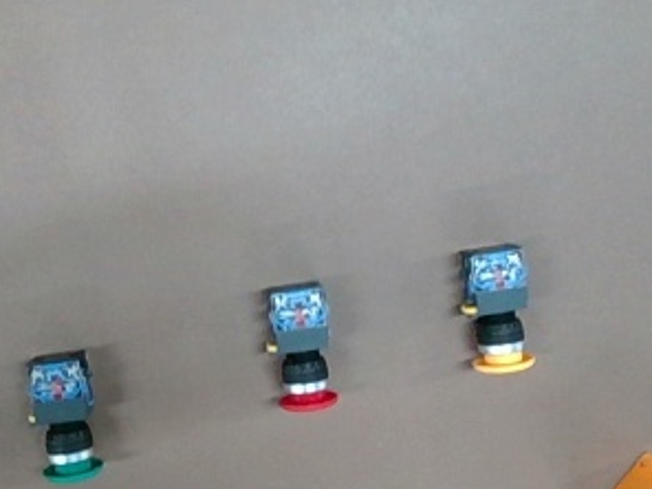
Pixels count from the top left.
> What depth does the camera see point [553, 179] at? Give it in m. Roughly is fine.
0.55 metres
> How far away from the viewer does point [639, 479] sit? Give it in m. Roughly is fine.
0.57 metres
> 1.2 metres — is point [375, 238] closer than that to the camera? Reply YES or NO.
YES
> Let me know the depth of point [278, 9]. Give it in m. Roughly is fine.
0.52 metres
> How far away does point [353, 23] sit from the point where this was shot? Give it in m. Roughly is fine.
0.53 metres
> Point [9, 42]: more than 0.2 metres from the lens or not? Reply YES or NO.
YES
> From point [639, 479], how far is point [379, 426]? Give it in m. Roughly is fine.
0.18 metres
